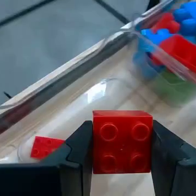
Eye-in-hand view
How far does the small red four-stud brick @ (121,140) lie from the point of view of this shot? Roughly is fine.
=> 89 millimeters
